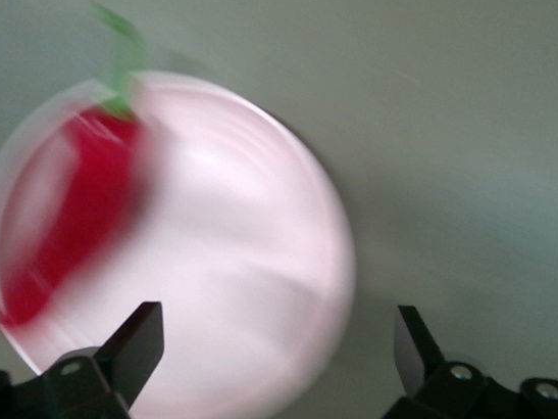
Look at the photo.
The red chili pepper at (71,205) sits 13 cm from the gripper's fingertips.
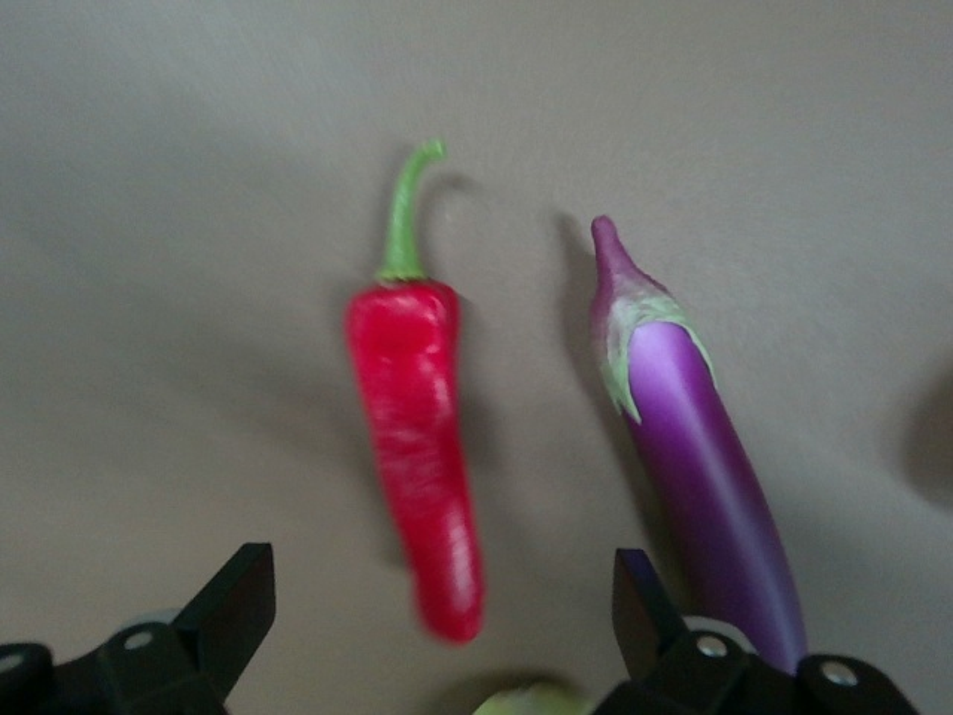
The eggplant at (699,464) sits 9 cm from the gripper's fingertips.
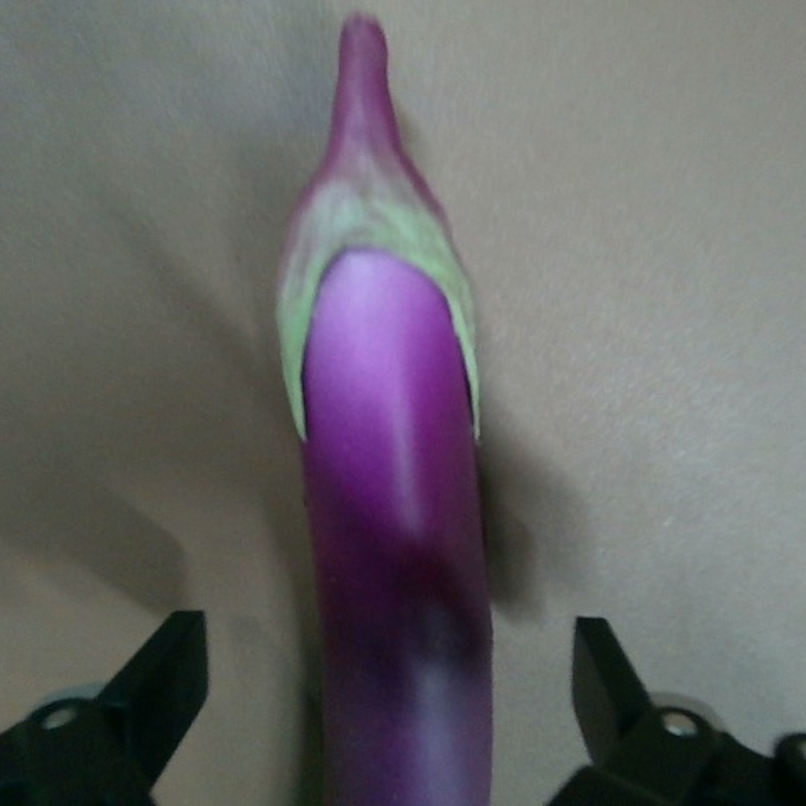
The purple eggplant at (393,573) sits 6 cm from the gripper's fingertips.
